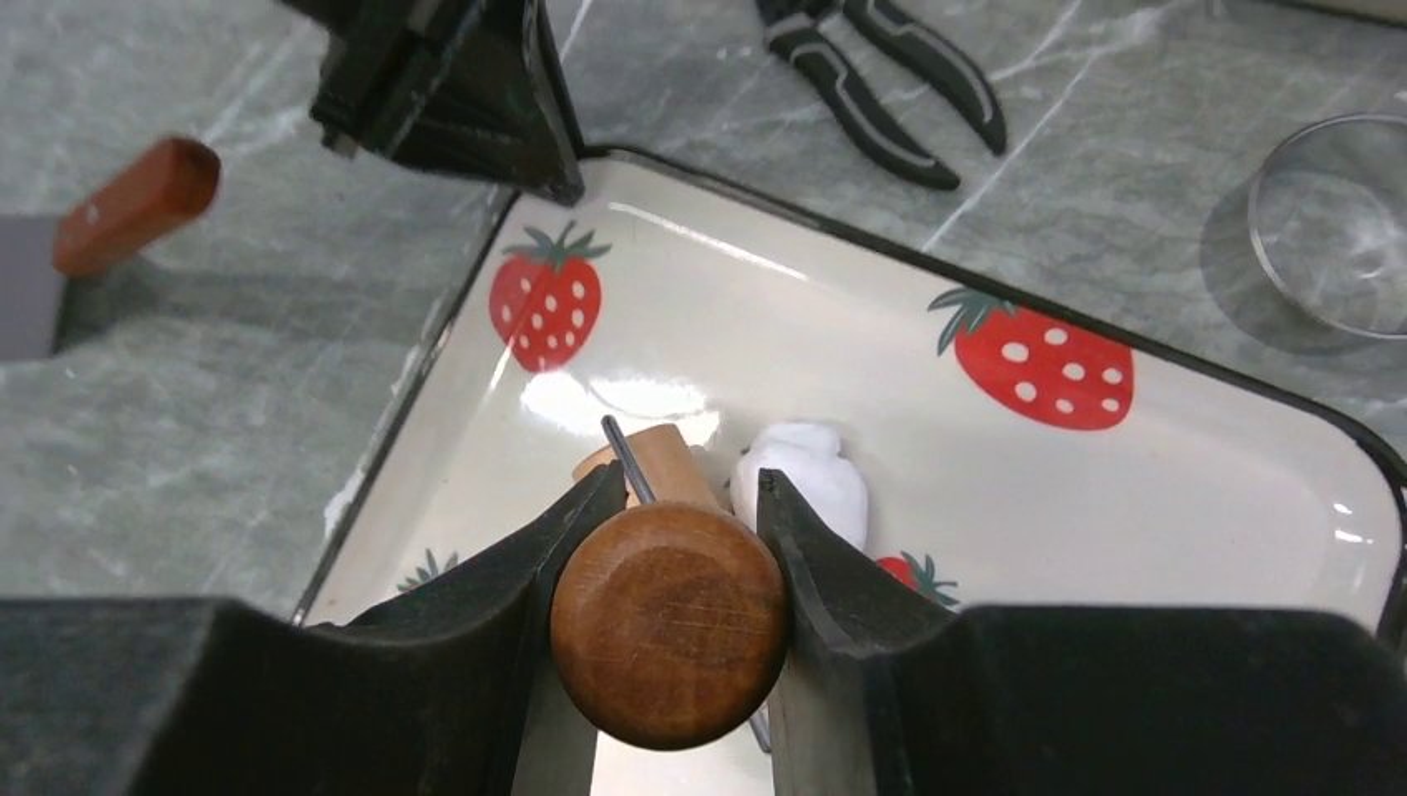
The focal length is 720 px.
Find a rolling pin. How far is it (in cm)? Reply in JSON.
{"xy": [671, 592], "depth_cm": 8.8}
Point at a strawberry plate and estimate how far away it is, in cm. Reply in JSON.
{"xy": [1092, 471], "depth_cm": 26.5}
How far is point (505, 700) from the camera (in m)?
0.07
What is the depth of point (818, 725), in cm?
6.8
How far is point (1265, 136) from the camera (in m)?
0.28
